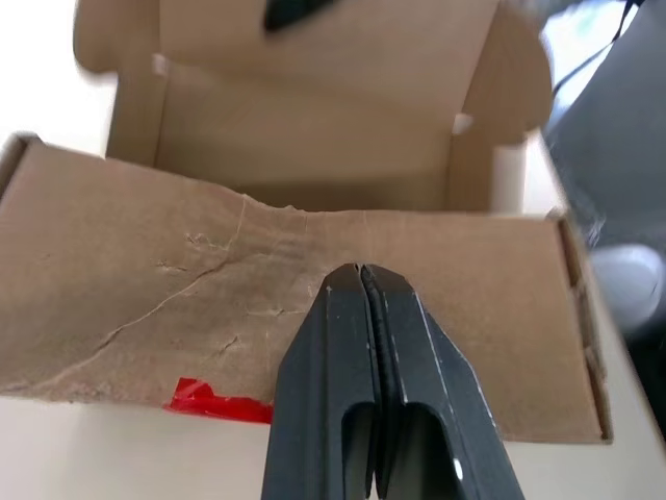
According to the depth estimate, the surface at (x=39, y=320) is 9.0 centimeters from the camera.
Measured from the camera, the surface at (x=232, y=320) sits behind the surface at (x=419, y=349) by 3.4 centimeters.
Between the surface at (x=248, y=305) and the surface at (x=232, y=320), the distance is 0.6 centimeters.
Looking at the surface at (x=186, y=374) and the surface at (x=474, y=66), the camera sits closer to the surface at (x=186, y=374).
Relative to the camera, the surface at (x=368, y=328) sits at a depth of 6.8 centimeters.
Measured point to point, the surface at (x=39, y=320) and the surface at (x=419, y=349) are 8.3 centimeters apart.
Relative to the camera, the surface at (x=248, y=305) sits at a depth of 10.2 centimeters.
